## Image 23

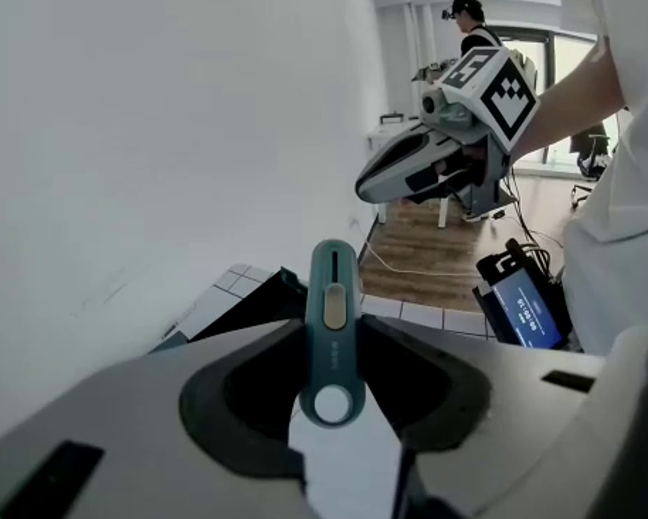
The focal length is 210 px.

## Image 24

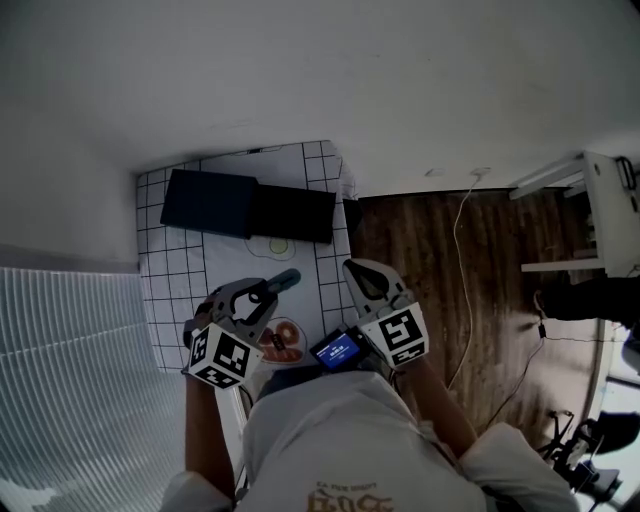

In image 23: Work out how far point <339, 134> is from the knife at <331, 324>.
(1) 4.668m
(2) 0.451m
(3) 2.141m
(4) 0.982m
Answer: (4) 0.982m
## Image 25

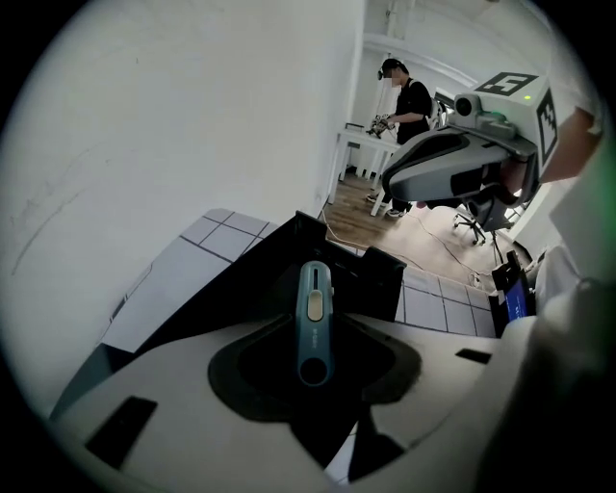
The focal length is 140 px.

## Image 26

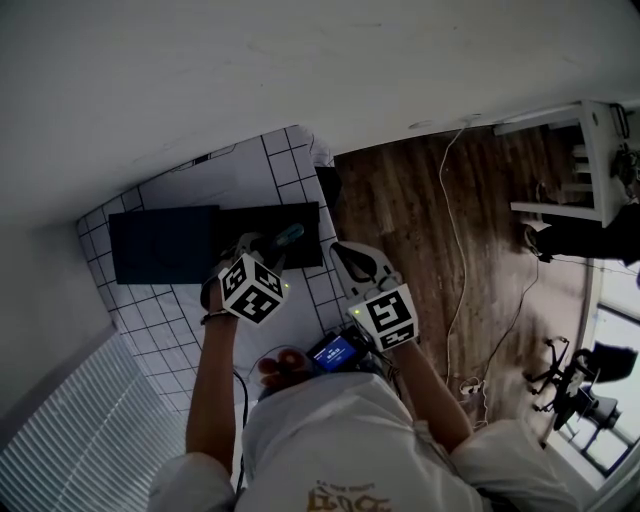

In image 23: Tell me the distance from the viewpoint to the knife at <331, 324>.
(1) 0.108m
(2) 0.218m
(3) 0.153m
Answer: (1) 0.108m
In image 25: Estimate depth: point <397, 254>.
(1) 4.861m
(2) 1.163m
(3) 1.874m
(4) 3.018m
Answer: (2) 1.163m
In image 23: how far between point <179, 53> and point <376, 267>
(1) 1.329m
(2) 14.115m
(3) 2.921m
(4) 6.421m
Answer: (1) 1.329m
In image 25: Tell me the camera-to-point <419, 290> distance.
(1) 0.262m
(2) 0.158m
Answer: (2) 0.158m
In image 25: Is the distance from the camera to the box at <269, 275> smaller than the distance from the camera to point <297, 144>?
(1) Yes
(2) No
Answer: (1) Yes
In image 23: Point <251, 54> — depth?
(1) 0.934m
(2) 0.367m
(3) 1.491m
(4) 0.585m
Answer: (2) 0.367m
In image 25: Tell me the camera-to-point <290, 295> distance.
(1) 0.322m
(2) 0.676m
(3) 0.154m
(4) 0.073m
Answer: (3) 0.154m
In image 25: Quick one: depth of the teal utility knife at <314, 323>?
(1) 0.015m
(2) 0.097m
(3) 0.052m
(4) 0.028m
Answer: (2) 0.097m
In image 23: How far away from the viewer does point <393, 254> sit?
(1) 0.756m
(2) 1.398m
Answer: (2) 1.398m
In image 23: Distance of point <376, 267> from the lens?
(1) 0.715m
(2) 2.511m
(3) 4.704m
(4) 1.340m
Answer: (4) 1.340m
